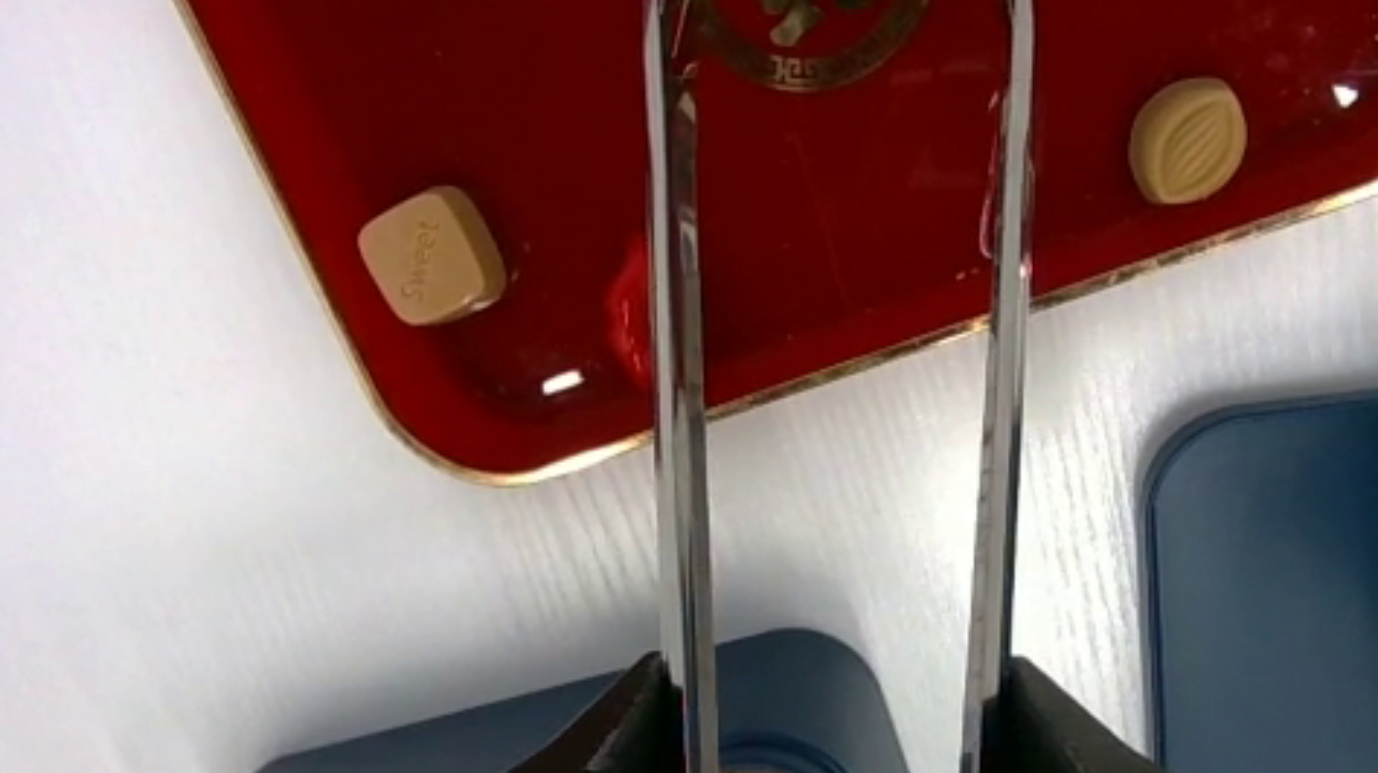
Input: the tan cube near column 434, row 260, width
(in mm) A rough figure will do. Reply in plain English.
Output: Maybe 27 millimeters.
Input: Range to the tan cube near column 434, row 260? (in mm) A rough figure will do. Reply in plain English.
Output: I'd say 244 millimeters.
